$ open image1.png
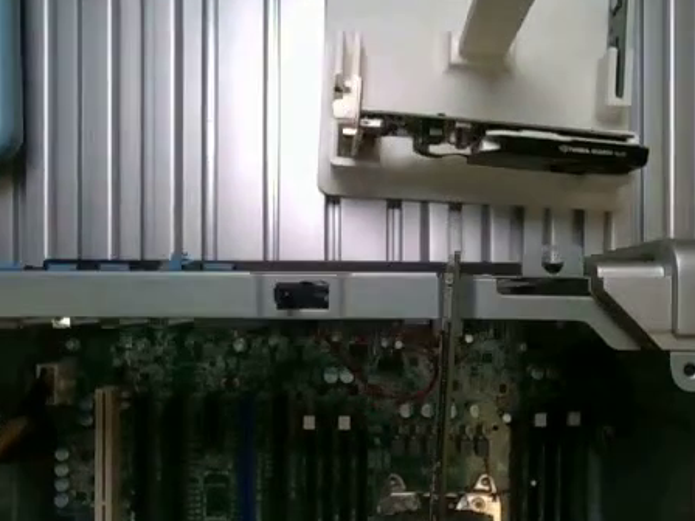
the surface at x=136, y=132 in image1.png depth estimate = 40.5 centimetres
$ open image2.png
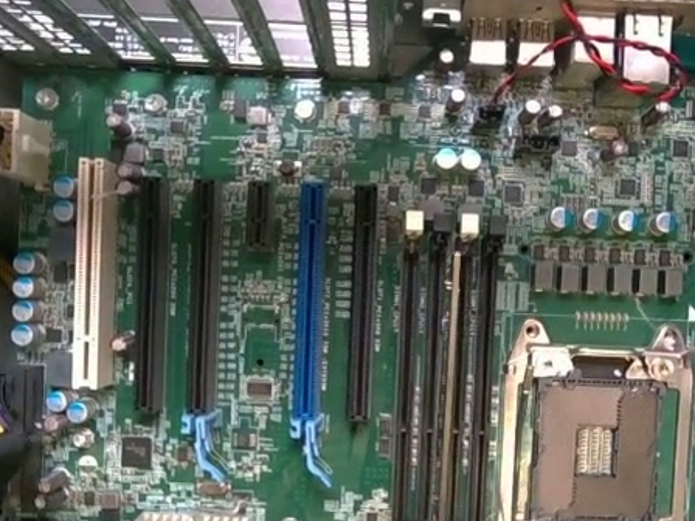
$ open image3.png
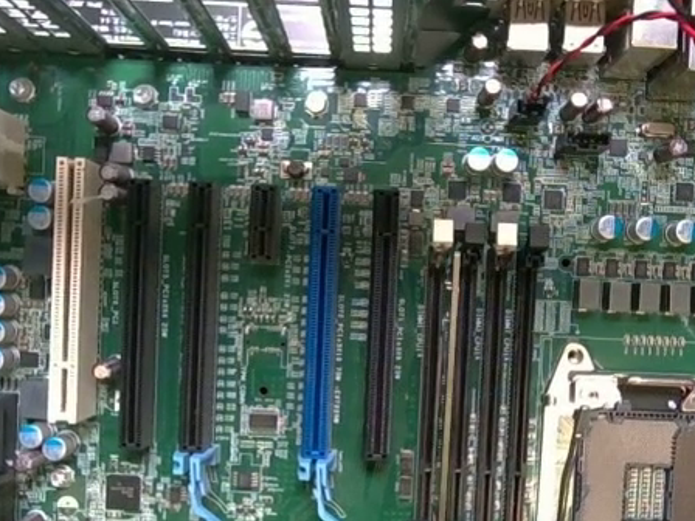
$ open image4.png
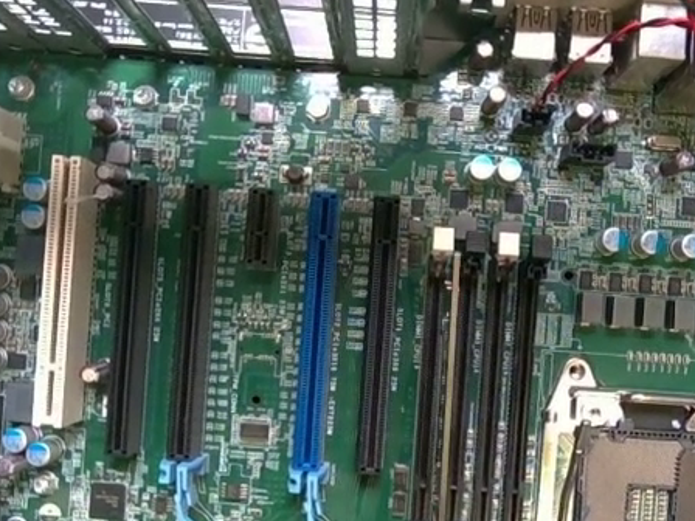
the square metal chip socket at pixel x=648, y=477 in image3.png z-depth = 20.2 centimetres
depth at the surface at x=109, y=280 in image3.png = 21.6 centimetres
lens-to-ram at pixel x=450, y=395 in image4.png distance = 20.0 centimetres
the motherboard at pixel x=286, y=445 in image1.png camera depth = 36.8 centimetres
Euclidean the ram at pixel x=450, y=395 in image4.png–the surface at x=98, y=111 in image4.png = 14.8 centimetres
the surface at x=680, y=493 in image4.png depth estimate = 19.3 centimetres
